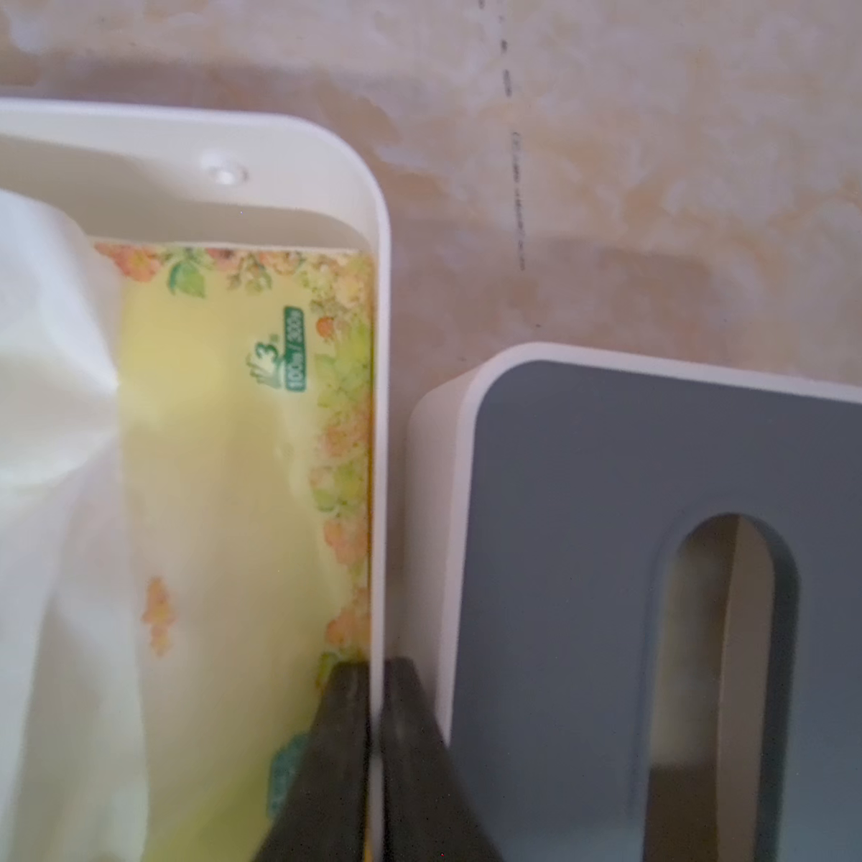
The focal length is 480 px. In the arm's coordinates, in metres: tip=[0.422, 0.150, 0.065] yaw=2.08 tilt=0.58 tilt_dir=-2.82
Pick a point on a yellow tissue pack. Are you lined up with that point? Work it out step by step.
Yellow tissue pack: at (246, 336)
Going straight down, the gripper lands at: (368, 700)
Error right in the image: about -0.024 m
Error up in the image: about 0.065 m
Image right, in the arm's axes = (cos(yaw), sin(yaw)) = (cos(2.08), sin(2.08)) = (-0.487, 0.873)
Image up, in the arm's axes = (-sin(yaw), cos(yaw)) = (-0.873, -0.487)
Move = error right * image right + error up * image up = -0.024 * (-0.487, 0.873) + 0.065 * (-0.873, -0.487) = (-0.045, -0.053) m
New position = tip + move = (0.422, 0.150) + (-0.045, -0.053) = (0.377, 0.097) m
Length of the move = sqrt((-0.045)^2 + (-0.053)^2) = 0.070 m
Lined up (within 0.02 m)? 0.070 >= 0.02, so no
